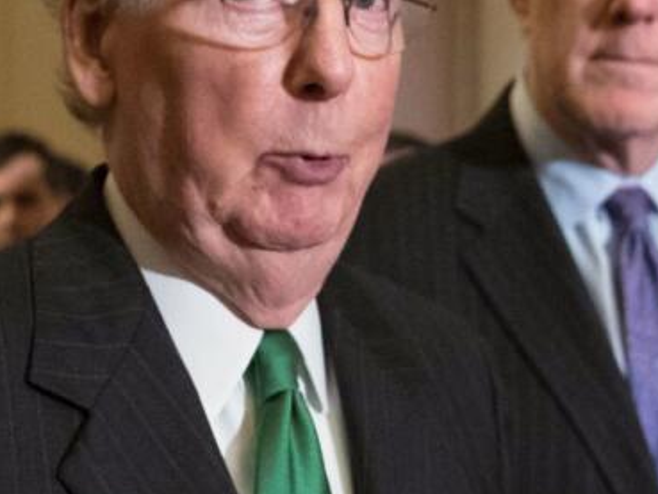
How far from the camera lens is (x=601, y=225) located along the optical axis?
253 centimetres

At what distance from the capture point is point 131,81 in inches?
68.5

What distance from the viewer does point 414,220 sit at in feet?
8.23

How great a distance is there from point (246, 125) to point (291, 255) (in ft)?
0.33

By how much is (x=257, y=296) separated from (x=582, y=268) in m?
0.84

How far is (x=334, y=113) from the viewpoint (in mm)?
1706

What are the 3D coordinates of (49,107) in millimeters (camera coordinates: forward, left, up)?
(7342, 851, 423)

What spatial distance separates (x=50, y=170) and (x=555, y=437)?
3.03 meters

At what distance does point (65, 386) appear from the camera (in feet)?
5.46

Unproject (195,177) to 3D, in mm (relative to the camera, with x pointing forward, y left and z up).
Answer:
(1702, 94, 49)

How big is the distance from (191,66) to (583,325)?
83 centimetres

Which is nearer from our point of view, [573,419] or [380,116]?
[380,116]

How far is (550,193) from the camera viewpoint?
2.55 metres

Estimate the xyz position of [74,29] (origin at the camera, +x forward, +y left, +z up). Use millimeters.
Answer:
(1800, 190, 162)

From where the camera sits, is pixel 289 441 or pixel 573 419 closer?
pixel 289 441

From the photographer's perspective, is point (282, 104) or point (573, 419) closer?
point (282, 104)

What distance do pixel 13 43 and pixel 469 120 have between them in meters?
1.42

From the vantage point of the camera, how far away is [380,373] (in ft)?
6.07

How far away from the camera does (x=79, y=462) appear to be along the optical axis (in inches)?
64.6

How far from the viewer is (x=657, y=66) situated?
251cm

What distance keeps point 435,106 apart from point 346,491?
568 cm
